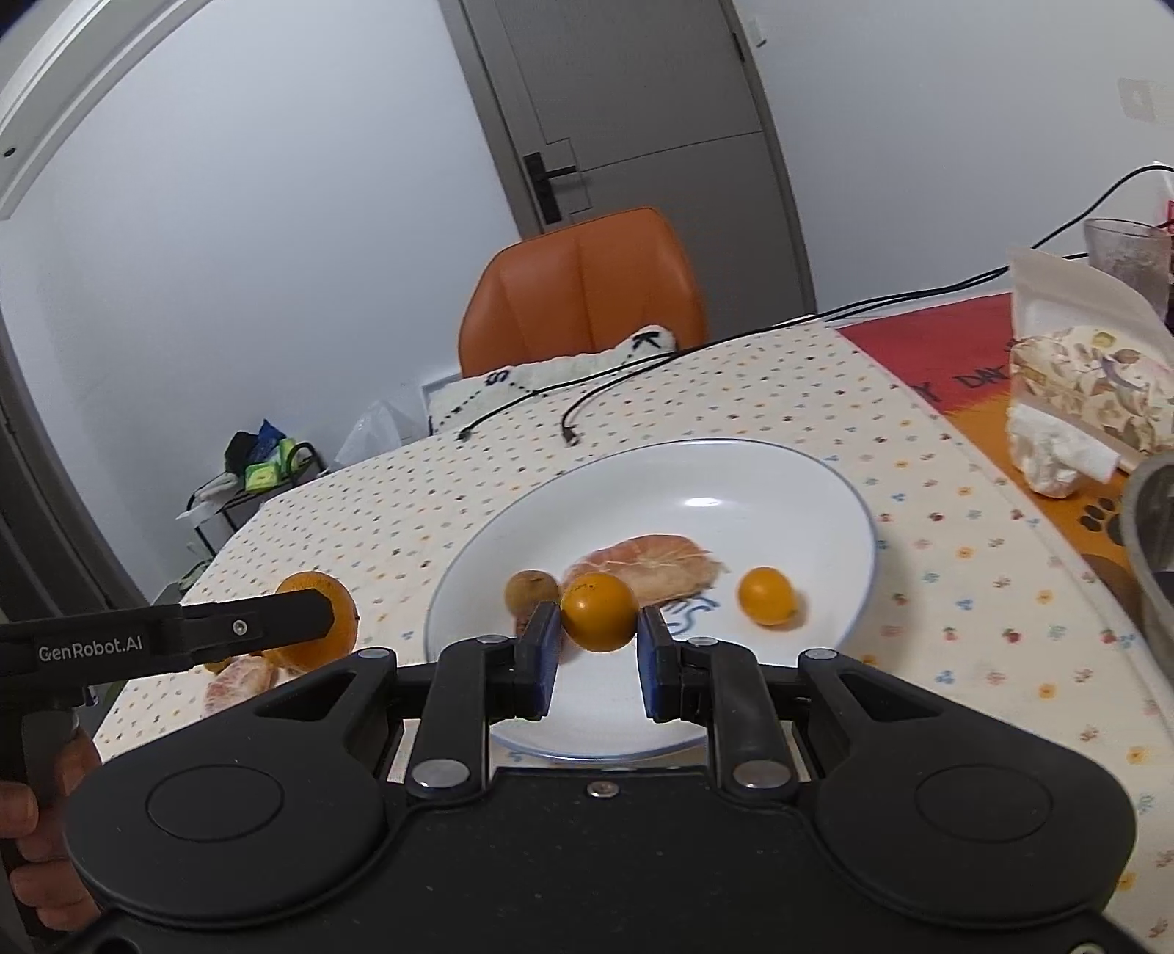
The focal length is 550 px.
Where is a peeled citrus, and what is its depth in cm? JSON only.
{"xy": [646, 565], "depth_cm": 26.3}
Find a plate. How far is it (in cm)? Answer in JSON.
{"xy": [838, 486], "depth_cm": 24.2}
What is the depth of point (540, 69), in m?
1.338
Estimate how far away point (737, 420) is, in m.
0.413
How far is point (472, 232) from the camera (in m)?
1.595
